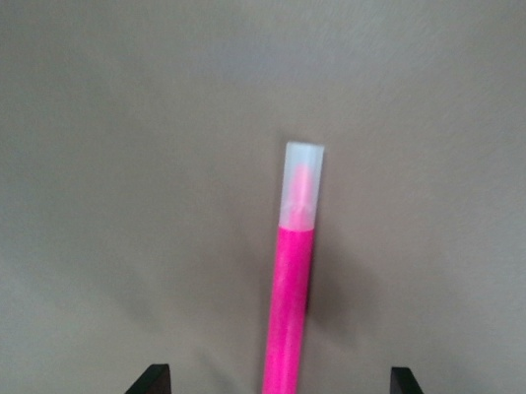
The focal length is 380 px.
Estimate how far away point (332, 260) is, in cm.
17.2
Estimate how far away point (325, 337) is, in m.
0.180
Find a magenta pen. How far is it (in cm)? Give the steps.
Pixel: (303, 158)
Endpoints: (273, 282), (307, 286)
Span in pixels = √((307 - 273)² + (286 - 282)²) = 34 px
True span ≈ 1.5 cm
Depth = focal length · true span / span in pixels = 380 · 1.5 / 34 = 16.8 cm
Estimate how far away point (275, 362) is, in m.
0.176
